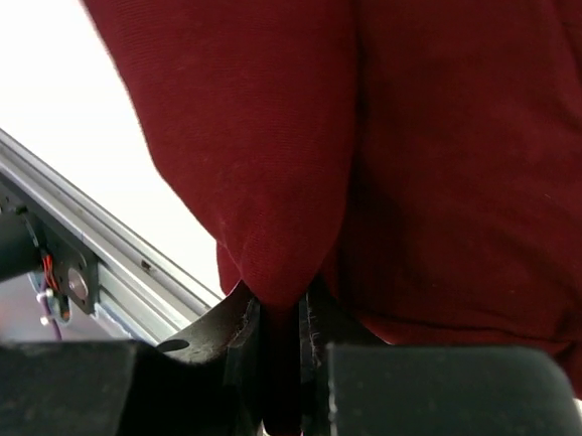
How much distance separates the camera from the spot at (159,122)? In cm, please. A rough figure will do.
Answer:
The camera is 11 cm from the spot at (159,122).
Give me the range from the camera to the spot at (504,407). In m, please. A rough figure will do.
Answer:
About 0.03 m.
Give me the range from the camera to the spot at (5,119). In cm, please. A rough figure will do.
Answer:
I'd say 37 cm.
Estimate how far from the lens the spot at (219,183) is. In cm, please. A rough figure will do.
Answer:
About 11 cm.
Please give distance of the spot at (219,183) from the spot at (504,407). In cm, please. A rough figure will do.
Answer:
Roughly 9 cm in a straight line.
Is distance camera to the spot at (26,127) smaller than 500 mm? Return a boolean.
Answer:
True
